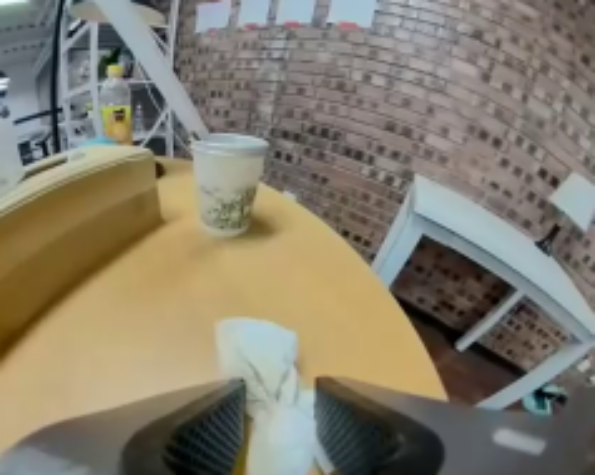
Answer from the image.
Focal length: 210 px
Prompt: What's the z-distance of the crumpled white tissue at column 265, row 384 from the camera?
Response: 9.7 centimeters

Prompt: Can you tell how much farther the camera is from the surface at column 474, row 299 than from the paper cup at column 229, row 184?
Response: 82.0 centimeters

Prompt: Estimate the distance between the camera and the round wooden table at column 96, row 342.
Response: 9.7 centimeters

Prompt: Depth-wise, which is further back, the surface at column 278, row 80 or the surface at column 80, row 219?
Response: The surface at column 278, row 80

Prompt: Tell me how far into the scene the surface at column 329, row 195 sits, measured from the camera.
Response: 124.1 centimeters

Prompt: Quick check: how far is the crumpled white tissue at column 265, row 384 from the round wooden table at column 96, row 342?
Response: 12.0 centimeters

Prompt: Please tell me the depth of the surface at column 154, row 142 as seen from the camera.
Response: 169.9 centimeters

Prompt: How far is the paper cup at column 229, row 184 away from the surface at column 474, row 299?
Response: 139.6 centimeters

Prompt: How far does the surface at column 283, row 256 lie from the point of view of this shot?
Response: 22.0 centimeters

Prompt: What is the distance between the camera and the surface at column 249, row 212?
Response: 23.2 centimeters

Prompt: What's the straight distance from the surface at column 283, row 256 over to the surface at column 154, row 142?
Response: 216.2 centimeters

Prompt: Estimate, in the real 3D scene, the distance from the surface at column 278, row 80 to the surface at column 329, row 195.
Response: 71.5 centimeters

